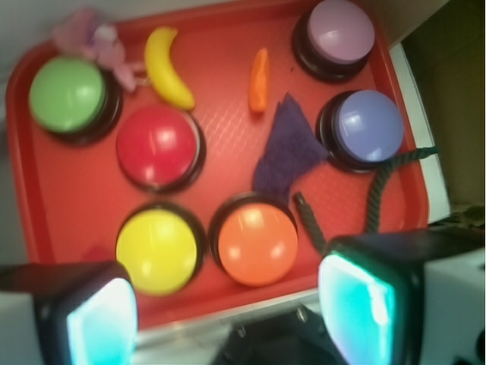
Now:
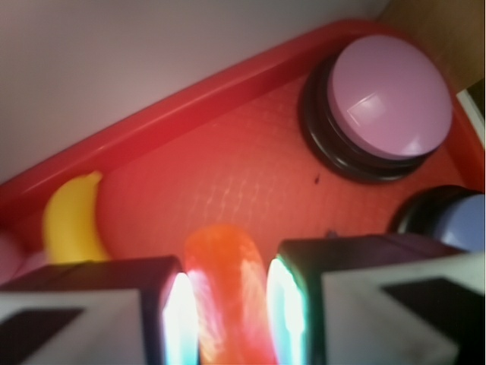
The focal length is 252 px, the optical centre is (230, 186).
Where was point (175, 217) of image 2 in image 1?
[210, 66]
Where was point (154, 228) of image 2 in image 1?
[197, 68]
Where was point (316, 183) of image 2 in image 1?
[291, 71]
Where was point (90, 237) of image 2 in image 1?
[166, 57]
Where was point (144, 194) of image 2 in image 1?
[197, 50]
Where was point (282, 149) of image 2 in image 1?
[278, 49]
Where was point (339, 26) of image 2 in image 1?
out of view
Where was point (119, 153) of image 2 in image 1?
[190, 24]
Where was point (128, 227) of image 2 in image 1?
[184, 64]
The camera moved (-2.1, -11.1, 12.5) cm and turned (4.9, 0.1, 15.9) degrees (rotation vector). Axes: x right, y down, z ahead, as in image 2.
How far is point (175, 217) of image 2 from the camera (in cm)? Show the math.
In image 1: (210, 66)
Lens distortion: small
Corrected for the turn = (210, 66) rotated by (-4.9, -0.1, -15.9) degrees = (182, 101)
Parallax in y = 101 - 217 = -116 px
Pixels from centre = 101 - 186 = -85 px
Depth = (focal length * move down - pixels from centre * move ahead) / parallax = (252 * (-11.1) - (-85) * 12.5) / (-116) = (-2797.2 - (-1062.5)) / (-116) = -1734.7 / (-116) = 15.0 cm
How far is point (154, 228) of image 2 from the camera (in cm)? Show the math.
In image 1: (197, 68)
Lens distortion: small
Corrected for the turn = (197, 68) rotated by (-4.9, -0.1, -15.9) degrees = (171, 106)
Parallax in y = 106 - 228 = -122 px
Pixels from centre = 106 - 186 = -80 px
Depth = (focal length * move down - pixels from centre * move ahead) / parallax = (252 * (-11.1) - (-80) * 12.5) / (-122) = (-2797.2 - (-1000)) / (-122) = -1797.2 / (-122) = 14.7 cm
